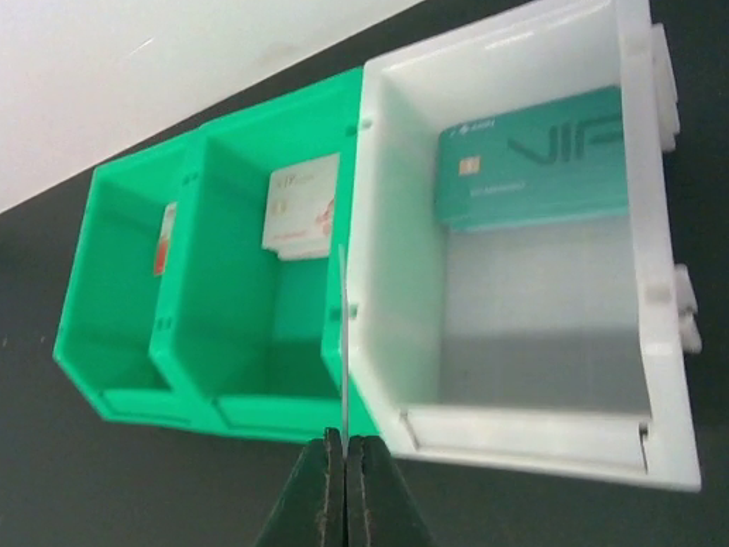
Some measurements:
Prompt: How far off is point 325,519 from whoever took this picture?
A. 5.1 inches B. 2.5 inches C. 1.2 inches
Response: B. 2.5 inches

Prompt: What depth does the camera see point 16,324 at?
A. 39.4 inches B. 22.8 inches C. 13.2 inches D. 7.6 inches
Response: B. 22.8 inches

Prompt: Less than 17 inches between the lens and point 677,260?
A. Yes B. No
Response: A. Yes

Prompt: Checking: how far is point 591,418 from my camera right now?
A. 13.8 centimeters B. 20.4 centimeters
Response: B. 20.4 centimeters

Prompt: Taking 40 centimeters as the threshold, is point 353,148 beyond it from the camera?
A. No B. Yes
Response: A. No

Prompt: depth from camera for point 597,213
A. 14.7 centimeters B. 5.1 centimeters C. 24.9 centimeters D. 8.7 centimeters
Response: C. 24.9 centimeters

